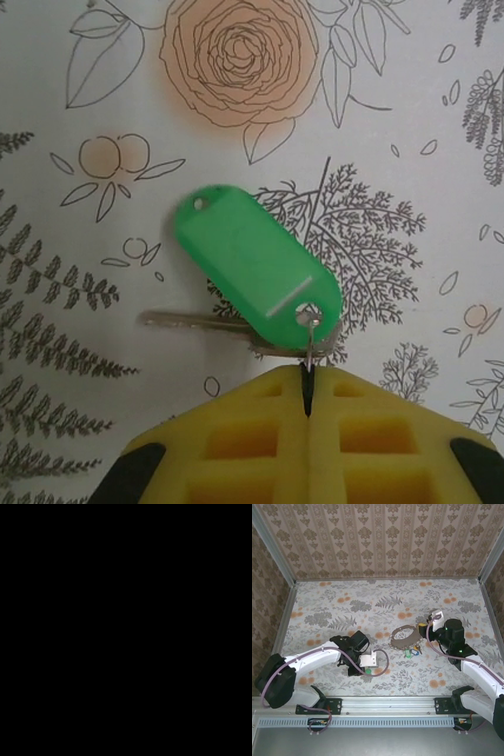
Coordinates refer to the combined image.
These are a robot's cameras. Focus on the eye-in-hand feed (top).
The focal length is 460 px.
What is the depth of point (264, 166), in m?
0.120
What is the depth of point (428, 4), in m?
0.118
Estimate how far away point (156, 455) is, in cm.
6.1
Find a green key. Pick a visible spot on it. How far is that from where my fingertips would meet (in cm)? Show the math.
Where the fingertips would meet: pixel (308, 389), depth ≈ 9.4 cm
Green key: pixel (255, 263), depth ≈ 10.7 cm
Ahead = object depth - fingertip depth = 10.7 - 9.4 = 1.3 cm
Right of the fingertips ≈ -1.2 cm
Down from the fingertips ≈ -2.5 cm
Straight-line distance = sqrt(ahead^2 + right^2 + down^2) = sqrt(1.3^2 + (-1.2)^2 + (-2.5)^2) = 3.1 cm
